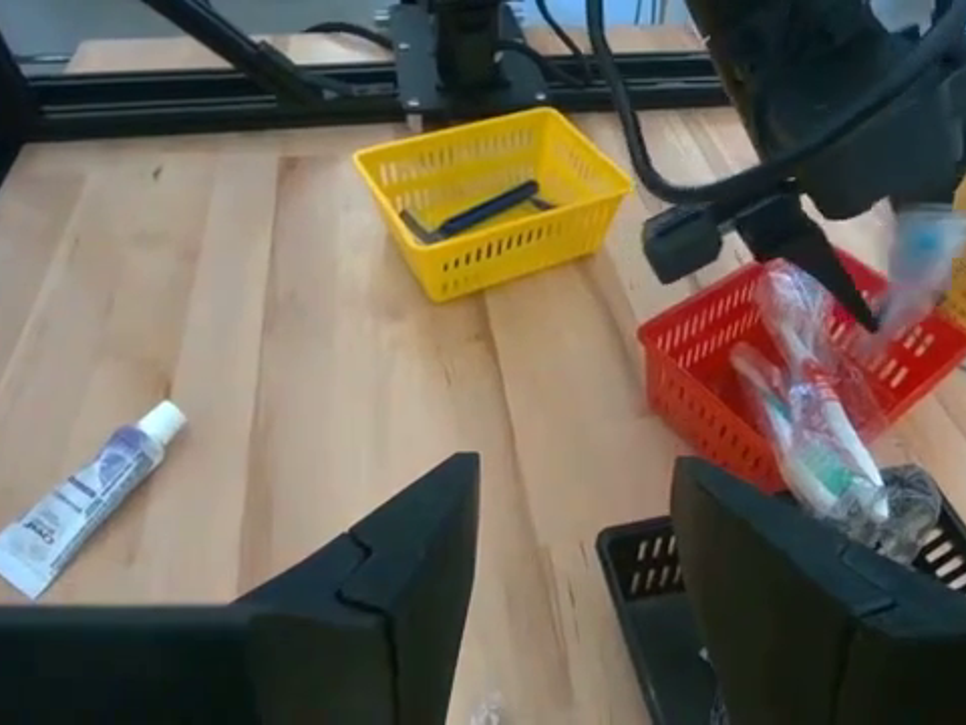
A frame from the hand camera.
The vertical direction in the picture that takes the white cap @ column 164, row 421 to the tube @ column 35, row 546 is down.
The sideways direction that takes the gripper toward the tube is left.
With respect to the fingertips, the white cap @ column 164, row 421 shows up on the left side of the frame.
